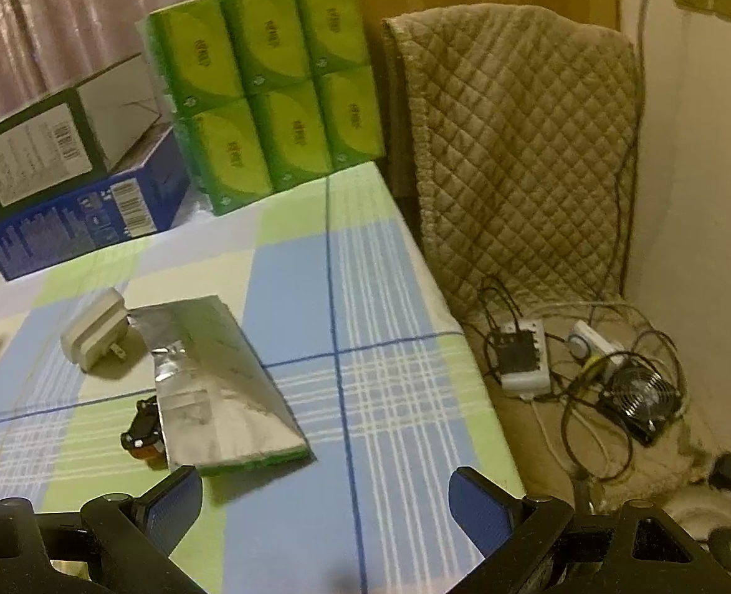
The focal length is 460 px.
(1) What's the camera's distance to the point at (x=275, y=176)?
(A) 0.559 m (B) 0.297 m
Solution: (A)
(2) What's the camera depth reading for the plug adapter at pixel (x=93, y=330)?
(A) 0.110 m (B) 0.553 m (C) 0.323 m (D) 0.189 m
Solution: (C)
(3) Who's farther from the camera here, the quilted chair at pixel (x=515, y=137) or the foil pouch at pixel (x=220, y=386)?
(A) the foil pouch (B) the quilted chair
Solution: (B)
